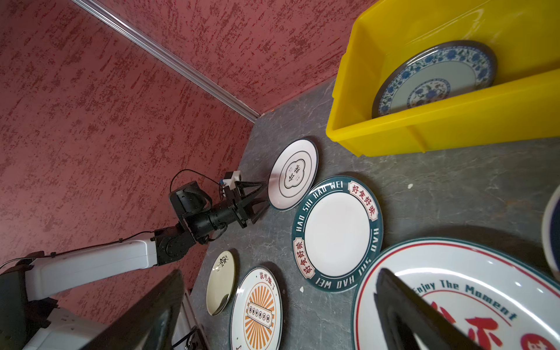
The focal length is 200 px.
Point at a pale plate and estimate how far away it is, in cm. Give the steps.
Pixel: (337, 229)
Opposite edges: (304, 277), (367, 188)
Apparent span = √((367 − 304)² + (277 − 188)²) = 109 px
Actual span ≈ 17.5 cm
Depth = focal length × actual span / apparent span = 200 × 17.5 / 109 = 32.1 cm
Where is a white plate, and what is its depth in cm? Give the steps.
Pixel: (294, 169)
Opposite edges: (275, 208), (310, 140)
Apparent span = √((310 − 275)² + (208 − 140)²) = 76 px
Actual span ≈ 18.1 cm
Depth = focal length × actual span / apparent span = 200 × 18.1 / 76 = 47.6 cm
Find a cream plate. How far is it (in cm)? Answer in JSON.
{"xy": [222, 274], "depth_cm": 58.8}
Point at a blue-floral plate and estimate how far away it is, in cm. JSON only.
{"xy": [452, 69], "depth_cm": 28.1}
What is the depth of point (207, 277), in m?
0.664
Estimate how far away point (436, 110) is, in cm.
19.3
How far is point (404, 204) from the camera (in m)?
0.276
